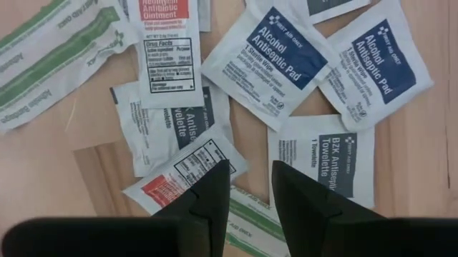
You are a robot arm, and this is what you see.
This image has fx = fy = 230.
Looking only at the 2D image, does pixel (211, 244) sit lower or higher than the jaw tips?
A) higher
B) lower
B
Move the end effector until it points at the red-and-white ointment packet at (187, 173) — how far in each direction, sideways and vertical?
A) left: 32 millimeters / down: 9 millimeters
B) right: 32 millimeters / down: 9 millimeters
A
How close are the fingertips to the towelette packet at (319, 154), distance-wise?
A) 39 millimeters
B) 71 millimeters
A
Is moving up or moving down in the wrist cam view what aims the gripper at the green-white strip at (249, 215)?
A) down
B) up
A
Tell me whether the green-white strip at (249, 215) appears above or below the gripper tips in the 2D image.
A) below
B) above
A
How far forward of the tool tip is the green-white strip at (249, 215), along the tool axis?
8 millimeters.
